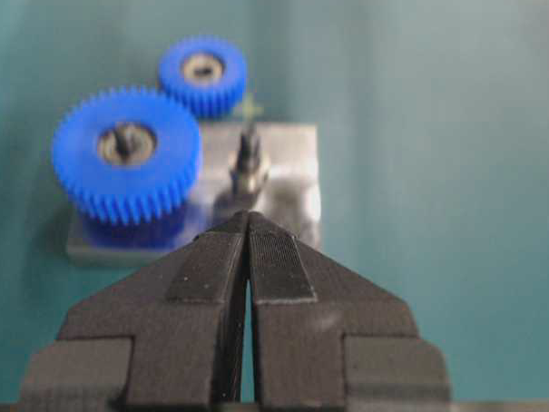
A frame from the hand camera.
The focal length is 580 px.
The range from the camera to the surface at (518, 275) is 14 in.
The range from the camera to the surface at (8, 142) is 15 in.
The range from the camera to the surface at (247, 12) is 18 in.
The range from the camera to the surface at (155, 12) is 18 in.
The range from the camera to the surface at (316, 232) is 13 in.
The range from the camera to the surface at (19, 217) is 14 in.
